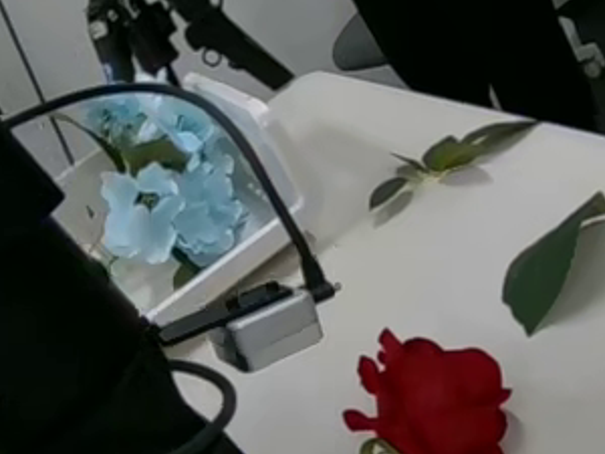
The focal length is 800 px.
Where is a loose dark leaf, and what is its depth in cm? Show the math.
Location: (555, 261)
Edges: (512, 313), (602, 193)
Size in the image = √((602 - 512)² + (313 - 193)²) = 150 px
Actual size ≈ 9.3 cm
Distance = focal length · actual size / size in the image = 800 · 9.3 / 150 = 49.6 cm
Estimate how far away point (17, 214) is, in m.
0.263
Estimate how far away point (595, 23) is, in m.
2.534
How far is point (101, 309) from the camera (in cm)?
29.3
